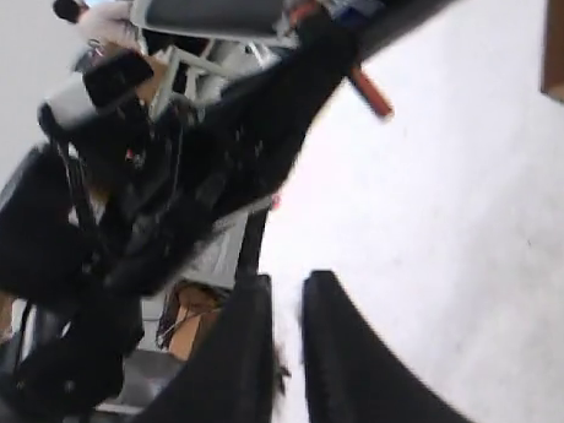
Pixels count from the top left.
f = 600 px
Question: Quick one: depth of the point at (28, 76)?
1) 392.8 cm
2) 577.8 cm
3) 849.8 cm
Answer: 1) 392.8 cm

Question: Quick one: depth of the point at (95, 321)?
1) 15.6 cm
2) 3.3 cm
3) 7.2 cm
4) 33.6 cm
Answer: 4) 33.6 cm

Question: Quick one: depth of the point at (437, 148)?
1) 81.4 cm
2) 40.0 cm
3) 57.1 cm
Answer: 3) 57.1 cm

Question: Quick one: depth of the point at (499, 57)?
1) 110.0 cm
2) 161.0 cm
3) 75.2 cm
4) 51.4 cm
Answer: 4) 51.4 cm

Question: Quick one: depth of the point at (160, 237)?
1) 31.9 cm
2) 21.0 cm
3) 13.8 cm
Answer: 1) 31.9 cm

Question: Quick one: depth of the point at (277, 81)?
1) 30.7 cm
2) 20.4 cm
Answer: 1) 30.7 cm

